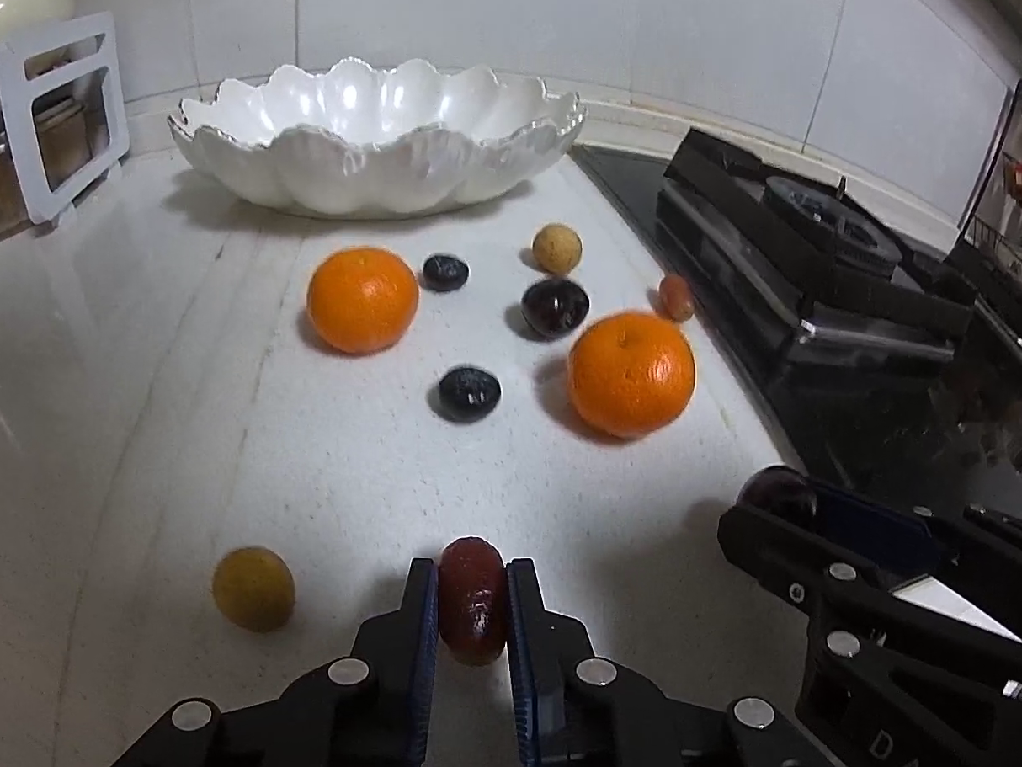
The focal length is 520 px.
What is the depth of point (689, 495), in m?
0.172
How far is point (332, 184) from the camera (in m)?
0.231
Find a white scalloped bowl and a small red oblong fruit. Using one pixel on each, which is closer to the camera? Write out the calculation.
White scalloped bowl: pixel (376, 182), depth: about 23.5 cm
Small red oblong fruit: pixel (473, 611), depth: about 11.2 cm
Comparison: 11.2 < 23.5
Closer to the camera: small red oblong fruit
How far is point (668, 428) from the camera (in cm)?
19.3
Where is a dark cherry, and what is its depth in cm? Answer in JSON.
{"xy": [555, 308], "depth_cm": 20.7}
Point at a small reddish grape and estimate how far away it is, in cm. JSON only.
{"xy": [677, 295], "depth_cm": 23.8}
